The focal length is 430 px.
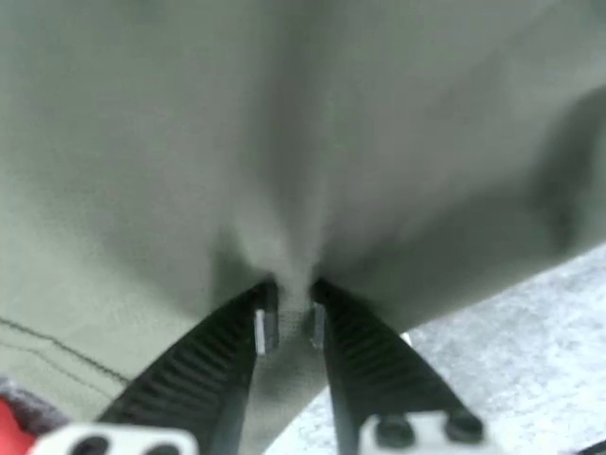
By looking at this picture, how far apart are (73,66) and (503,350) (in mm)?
151

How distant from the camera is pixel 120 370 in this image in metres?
0.15

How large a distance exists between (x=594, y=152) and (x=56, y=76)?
0.452ft

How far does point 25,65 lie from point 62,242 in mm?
48

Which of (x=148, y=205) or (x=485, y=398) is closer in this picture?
(x=148, y=205)

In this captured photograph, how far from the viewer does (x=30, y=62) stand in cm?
9.3

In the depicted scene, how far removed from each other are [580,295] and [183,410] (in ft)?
0.39

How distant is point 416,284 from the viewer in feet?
0.46

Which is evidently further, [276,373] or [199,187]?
[276,373]

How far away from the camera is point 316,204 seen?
122 mm

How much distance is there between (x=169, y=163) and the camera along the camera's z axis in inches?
4.41

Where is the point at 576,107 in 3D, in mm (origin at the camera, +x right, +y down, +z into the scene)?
(72, -31, 112)

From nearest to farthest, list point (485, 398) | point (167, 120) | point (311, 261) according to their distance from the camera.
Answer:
point (167, 120) → point (311, 261) → point (485, 398)

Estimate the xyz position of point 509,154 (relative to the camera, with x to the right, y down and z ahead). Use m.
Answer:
(0.058, -0.020, 0.119)

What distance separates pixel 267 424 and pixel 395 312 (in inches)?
2.99

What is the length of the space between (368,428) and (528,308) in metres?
0.07

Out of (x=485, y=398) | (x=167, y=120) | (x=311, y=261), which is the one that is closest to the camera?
(x=167, y=120)

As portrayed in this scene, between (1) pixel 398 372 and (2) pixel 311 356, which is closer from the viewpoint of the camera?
(1) pixel 398 372

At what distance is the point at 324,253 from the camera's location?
0.433 feet

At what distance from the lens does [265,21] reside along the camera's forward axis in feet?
0.31

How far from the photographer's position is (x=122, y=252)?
0.410ft

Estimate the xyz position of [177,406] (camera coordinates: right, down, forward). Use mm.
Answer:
(-28, 41, 99)

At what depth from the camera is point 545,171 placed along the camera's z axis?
0.12 metres
